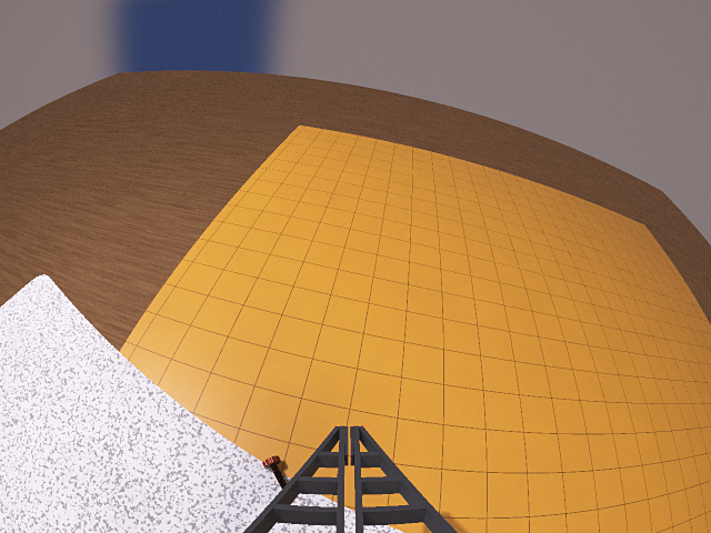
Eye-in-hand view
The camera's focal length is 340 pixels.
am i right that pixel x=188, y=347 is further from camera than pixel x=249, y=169 no
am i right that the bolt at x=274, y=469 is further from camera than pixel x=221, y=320 no
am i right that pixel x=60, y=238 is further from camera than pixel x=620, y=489 yes
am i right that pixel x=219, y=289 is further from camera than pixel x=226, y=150 no
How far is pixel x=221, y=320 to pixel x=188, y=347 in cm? 3.8 cm
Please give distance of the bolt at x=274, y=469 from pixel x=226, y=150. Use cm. 219.5 cm
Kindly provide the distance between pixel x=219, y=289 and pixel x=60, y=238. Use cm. 159.9 cm
